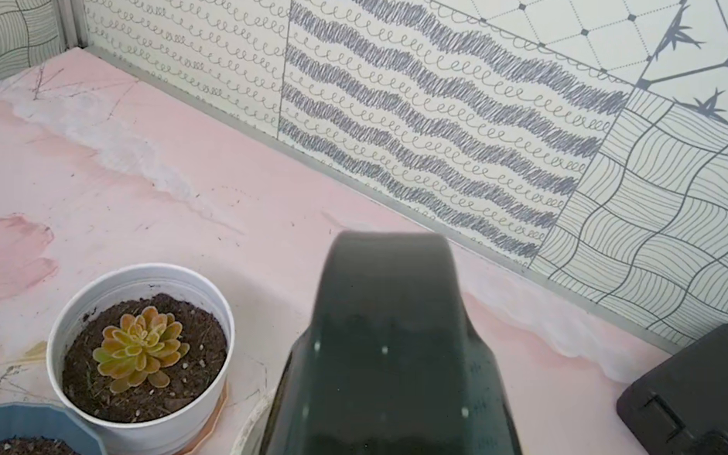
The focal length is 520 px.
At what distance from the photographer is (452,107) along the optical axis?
0.64 meters

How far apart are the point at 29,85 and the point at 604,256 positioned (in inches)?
32.50

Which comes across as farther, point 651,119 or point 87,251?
point 87,251

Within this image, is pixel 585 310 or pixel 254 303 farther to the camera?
pixel 585 310

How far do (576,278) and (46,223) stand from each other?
2.165ft

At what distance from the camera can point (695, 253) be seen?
1.995ft

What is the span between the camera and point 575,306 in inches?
26.59

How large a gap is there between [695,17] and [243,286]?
0.52 metres

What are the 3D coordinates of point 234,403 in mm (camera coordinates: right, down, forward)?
(-123, 155, 501)

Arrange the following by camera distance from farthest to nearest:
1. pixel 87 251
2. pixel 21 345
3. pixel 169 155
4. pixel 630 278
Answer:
pixel 169 155 > pixel 630 278 > pixel 87 251 > pixel 21 345

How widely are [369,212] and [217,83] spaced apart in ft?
1.00

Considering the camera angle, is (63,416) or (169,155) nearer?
(63,416)

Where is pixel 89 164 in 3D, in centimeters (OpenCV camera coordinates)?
(-35.4, -7.7, 66.9)

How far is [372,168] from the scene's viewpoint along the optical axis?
74.7cm

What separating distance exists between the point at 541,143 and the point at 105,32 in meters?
0.70

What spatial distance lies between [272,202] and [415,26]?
27.7cm

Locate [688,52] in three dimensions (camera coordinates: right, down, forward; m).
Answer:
(0.317, -0.160, 0.498)

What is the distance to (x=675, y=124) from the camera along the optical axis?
21.26 inches

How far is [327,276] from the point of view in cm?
8.9

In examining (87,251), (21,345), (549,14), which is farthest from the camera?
(87,251)

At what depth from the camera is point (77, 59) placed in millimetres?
809

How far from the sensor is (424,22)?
0.60 meters

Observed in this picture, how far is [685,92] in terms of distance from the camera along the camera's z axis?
0.52 metres
